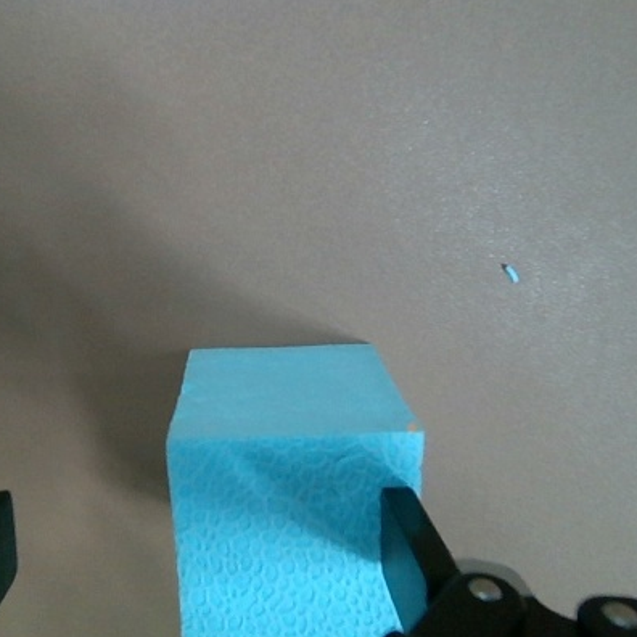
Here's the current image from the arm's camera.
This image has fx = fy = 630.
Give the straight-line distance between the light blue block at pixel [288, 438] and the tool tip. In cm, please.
The distance separating the light blue block at pixel [288, 438] from the fingertips is 4.0 cm.
